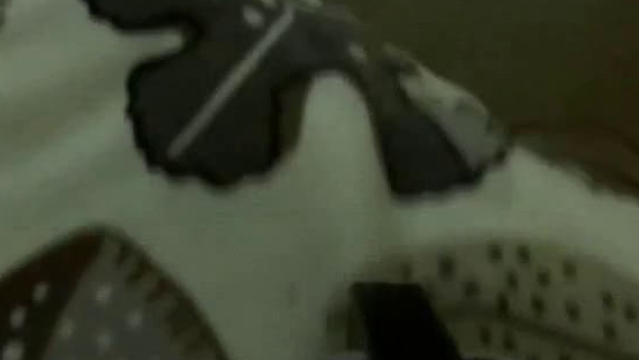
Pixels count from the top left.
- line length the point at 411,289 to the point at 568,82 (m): 0.202
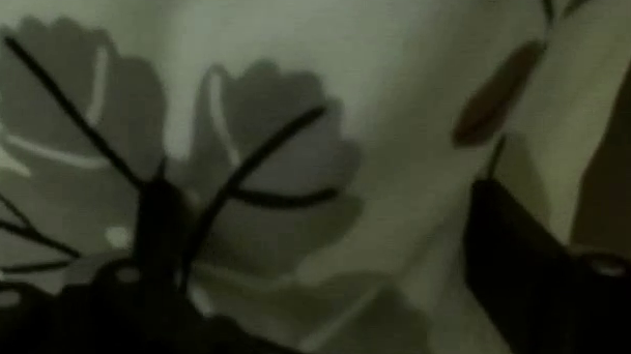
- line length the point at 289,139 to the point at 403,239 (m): 0.033
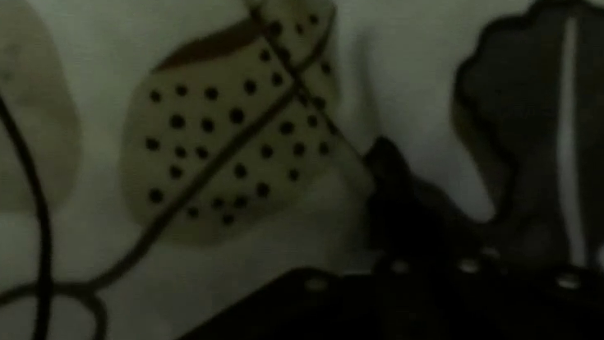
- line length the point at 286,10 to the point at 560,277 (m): 0.089
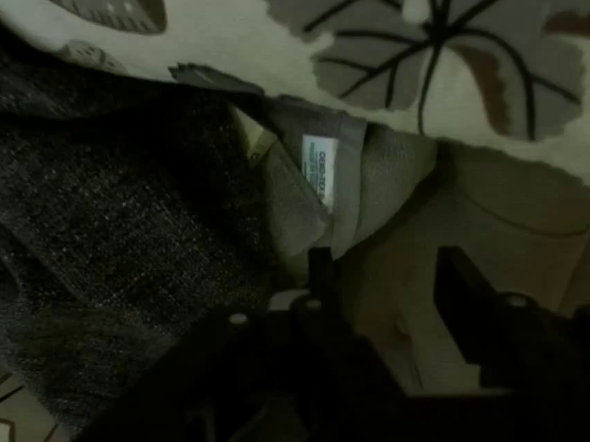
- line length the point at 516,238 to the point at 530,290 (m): 0.041
